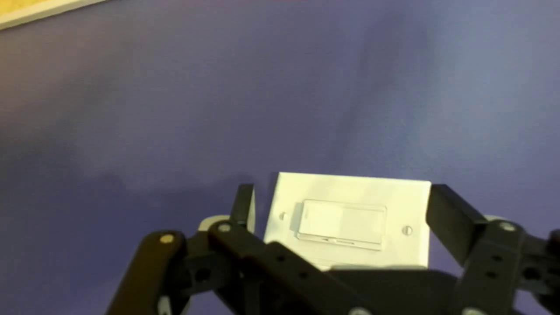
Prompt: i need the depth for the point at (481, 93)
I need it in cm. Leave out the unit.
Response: 25.0

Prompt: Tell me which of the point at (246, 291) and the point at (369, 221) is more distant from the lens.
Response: point at (369, 221)

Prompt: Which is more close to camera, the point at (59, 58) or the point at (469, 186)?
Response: point at (469, 186)

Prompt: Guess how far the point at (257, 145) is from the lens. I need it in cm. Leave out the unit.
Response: 31.4

